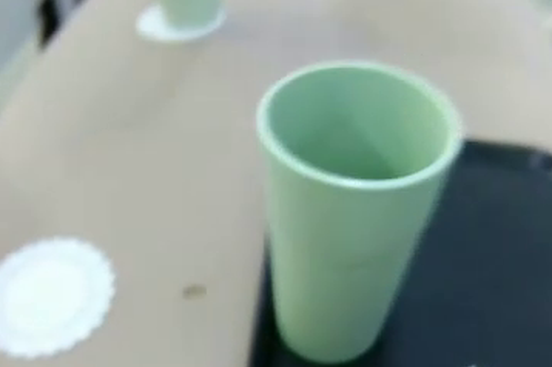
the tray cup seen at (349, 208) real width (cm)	7.6
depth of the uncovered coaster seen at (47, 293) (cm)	37.0
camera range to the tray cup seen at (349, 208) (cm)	21.8
